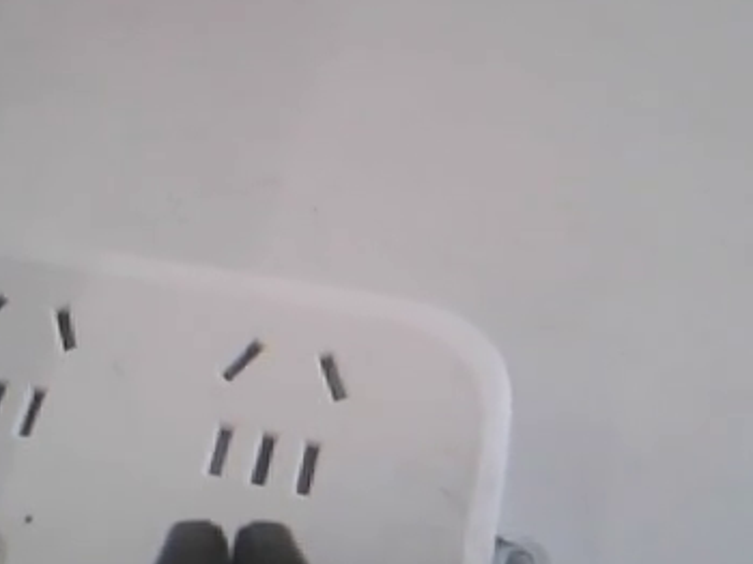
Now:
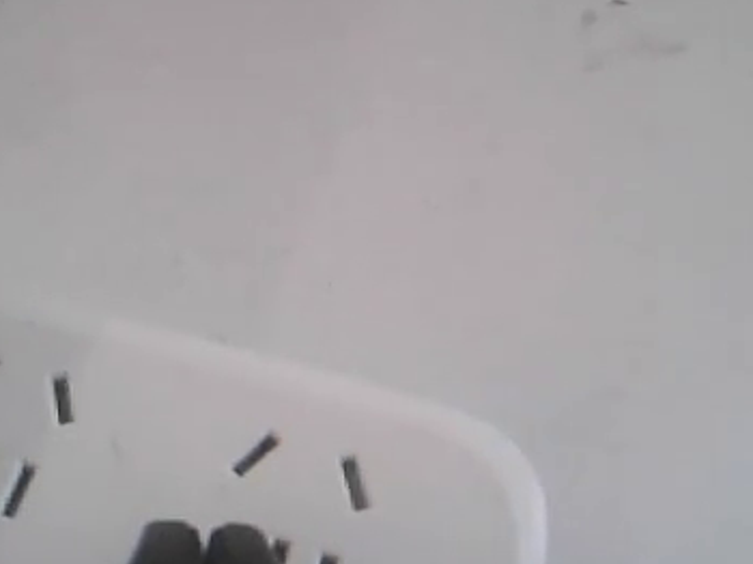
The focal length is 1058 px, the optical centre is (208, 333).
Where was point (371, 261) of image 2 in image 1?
[337, 262]
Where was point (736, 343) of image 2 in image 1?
[667, 324]
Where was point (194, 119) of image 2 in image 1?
[177, 138]
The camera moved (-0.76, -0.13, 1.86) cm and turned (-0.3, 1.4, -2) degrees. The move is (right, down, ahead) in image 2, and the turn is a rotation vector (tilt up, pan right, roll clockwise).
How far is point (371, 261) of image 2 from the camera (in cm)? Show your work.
In image 1: (337, 262)
Lens distortion: small
Corrected for the turn = (337, 262) rotated by (0.3, -1.4, 2) degrees = (313, 261)
Parallax in x = 313 − 371 = -58 px
Pixels from centre = 313 − 208 = 105 px
Depth = (focal length × move right − pixels from centre × move ahead) ÷ parallax = (1058 × (-0.76) − 105 × 1.86) ÷ (-58) = (-804.08 − 195.3) ÷ (-58) = -999.38 ÷ (-58) = 17.2 cm
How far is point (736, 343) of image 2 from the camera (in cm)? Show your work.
In image 1: (667, 324)
Lens distortion: small
Corrected for the turn = (667, 324) rotated by (0.3, -1.4, 2) degrees = (637, 334)
Parallax in x = 637 − 736 = -99 px
Pixels from centre = 637 − 208 = 429 px
Depth = (focal length × move right − pixels from centre × move ahead) ÷ parallax = (1058 × (-0.76) − 429 × 1.86) ÷ (-99) = (-804.08 − 797.94) ÷ (-99) = -1602.02 ÷ (-99) = 16.2 cm
